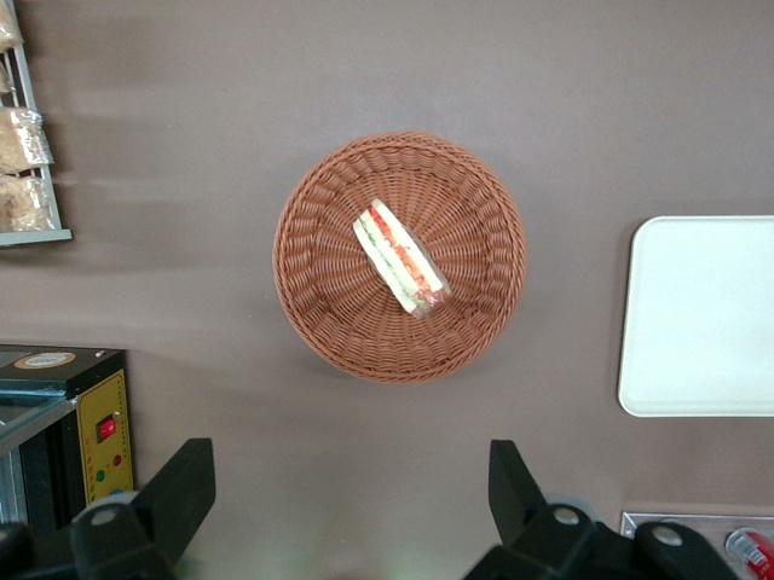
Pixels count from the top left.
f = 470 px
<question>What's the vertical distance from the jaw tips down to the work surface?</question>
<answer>Approximately 44.8 centimeters.</answer>
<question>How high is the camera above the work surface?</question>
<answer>Approximately 59.9 centimeters.</answer>
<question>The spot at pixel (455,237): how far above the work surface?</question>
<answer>Approximately 1.5 centimeters.</answer>
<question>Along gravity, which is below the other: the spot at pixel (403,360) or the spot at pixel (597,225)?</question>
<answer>The spot at pixel (597,225).</answer>
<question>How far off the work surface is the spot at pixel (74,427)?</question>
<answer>Approximately 12.6 centimeters.</answer>
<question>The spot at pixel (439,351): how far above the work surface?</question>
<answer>Approximately 3.5 centimeters.</answer>
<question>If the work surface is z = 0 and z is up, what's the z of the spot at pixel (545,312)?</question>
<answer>Approximately 0.0 centimeters.</answer>
